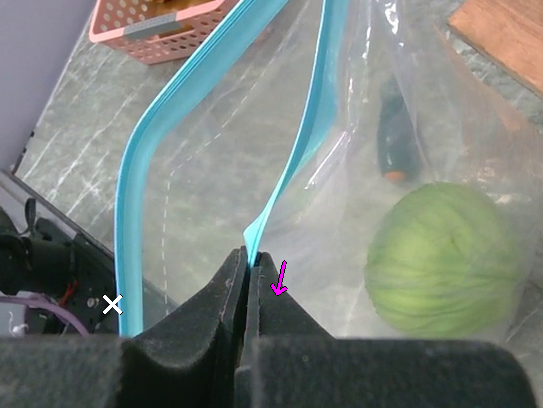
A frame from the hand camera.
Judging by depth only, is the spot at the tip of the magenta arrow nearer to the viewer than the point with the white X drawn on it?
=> Yes
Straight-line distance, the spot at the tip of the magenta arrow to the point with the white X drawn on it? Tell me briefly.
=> It's about 46.1 centimeters.
